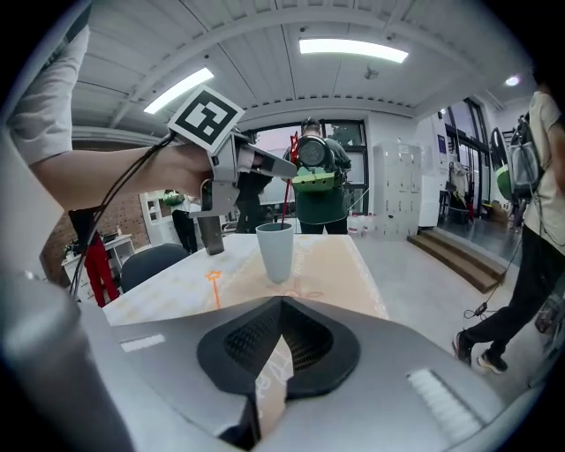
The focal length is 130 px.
the cup at (x=275, y=251) depth estimate:
0.9 ft
the point at (x=291, y=106) camera depth:
7.0 ft
greater camera distance (the point at (x=342, y=137), the point at (x=199, y=125)):
the point at (x=342, y=137)
the point at (x=199, y=125) to the cup at (x=275, y=251) straight line:
0.8 ft
spatial distance the point at (x=344, y=274) to the point at (x=286, y=144):
10.6 ft
distance from camera to the point at (x=344, y=274):
1.0 ft
Euclidean distance the point at (x=383, y=168) to the point at (x=342, y=137):
4.0 ft
the point at (x=383, y=168) z-depth:
6.4 ft
